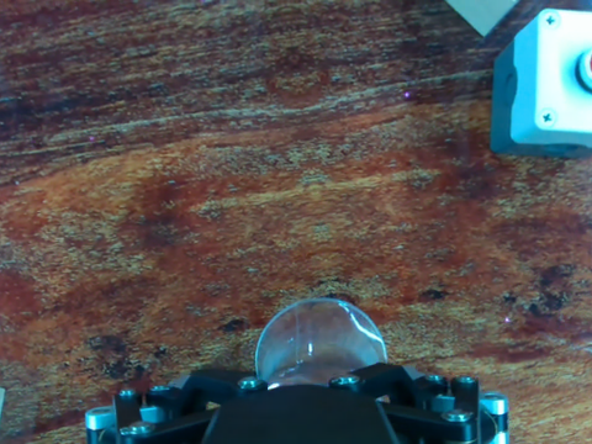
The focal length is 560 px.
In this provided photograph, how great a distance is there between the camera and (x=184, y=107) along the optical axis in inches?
16.40

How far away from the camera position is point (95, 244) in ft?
1.350

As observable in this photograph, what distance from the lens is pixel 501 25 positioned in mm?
418

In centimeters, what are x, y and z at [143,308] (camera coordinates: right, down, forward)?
(-11.2, 6.4, 41.0)

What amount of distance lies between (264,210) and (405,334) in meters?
0.139

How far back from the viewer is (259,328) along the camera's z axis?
408 mm

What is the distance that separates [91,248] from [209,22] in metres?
0.188

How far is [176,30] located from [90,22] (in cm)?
6.4

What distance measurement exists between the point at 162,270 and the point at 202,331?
0.054 meters

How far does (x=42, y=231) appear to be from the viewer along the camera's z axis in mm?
412

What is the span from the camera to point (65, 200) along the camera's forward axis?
0.413m

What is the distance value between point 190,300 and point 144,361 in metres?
0.055

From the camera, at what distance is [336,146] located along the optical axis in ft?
1.363

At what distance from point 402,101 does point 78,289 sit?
0.907 ft

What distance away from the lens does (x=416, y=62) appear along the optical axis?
0.418 metres

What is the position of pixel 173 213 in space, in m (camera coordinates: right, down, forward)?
(-0.091, -0.006, 0.413)

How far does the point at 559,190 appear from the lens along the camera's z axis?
41.4cm

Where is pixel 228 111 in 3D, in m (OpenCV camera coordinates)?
(-0.050, -0.082, 0.417)
